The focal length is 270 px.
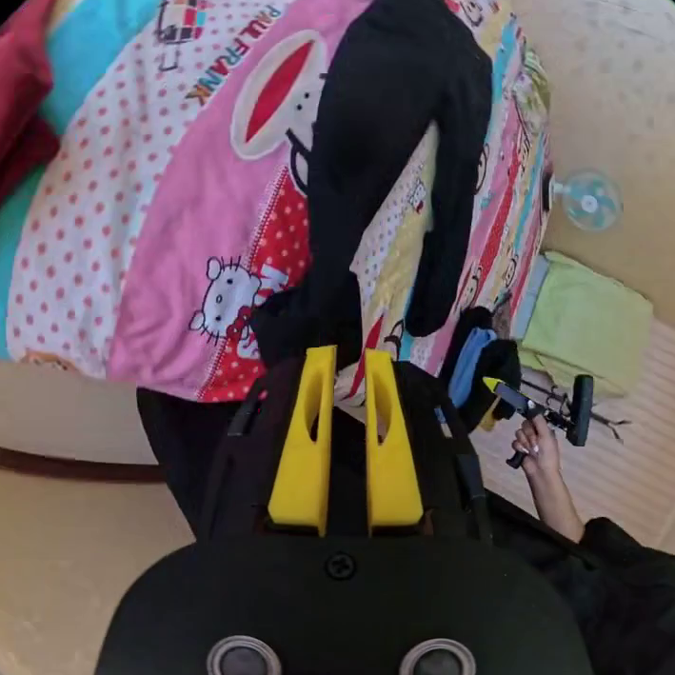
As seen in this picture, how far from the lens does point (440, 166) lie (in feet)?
1.308

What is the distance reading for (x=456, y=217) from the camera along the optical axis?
0.447 meters

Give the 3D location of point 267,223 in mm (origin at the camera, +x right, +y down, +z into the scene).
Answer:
(-72, -116, 254)

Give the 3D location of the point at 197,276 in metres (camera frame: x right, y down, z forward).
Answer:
(-0.128, -0.057, 0.223)

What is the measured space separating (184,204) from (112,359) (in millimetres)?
153

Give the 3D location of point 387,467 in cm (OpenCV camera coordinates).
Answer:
(1.4, 3.7, 7.0)

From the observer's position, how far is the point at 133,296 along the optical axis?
0.191 metres

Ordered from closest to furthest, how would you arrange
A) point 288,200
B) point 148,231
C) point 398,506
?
point 398,506 < point 148,231 < point 288,200

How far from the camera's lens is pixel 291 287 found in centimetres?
29.1

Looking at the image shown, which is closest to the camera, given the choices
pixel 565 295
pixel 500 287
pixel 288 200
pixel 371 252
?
pixel 288 200

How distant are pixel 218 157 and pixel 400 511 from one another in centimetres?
28.7

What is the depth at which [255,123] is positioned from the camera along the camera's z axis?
0.213 m

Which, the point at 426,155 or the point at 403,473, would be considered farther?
the point at 426,155

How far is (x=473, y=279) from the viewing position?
694mm

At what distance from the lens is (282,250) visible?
0.899 ft

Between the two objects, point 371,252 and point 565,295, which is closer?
point 371,252

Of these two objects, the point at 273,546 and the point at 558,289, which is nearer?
the point at 273,546

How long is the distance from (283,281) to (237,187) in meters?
0.109

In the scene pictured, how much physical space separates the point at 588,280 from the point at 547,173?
1119mm

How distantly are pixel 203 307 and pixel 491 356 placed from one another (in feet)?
2.318

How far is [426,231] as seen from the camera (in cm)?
45.4

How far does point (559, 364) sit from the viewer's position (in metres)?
1.674

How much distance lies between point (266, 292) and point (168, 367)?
12.8cm
